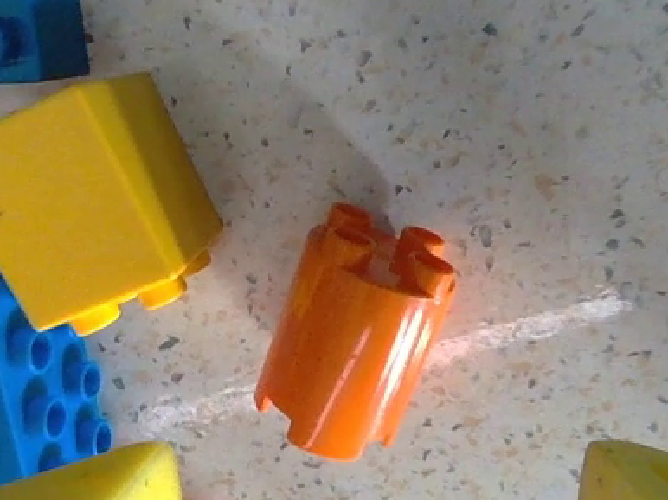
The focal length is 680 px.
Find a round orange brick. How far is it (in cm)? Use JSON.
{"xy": [357, 329], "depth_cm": 12.9}
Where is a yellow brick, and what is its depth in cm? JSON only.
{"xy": [77, 199], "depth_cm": 12.1}
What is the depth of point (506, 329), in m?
0.155
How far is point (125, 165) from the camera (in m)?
0.120
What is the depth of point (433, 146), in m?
0.144
